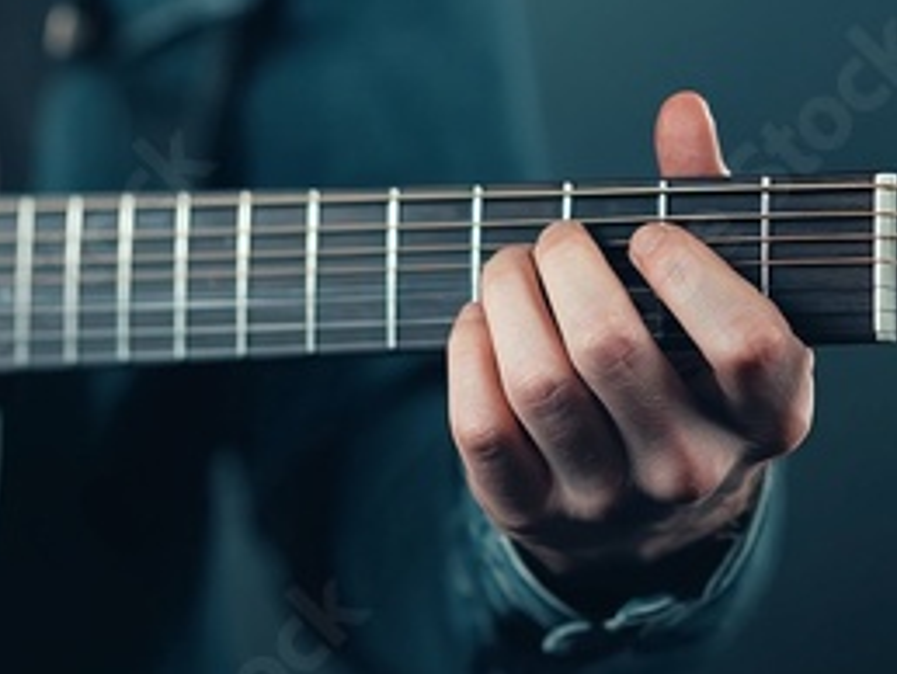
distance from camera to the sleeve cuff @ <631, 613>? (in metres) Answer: 1.032
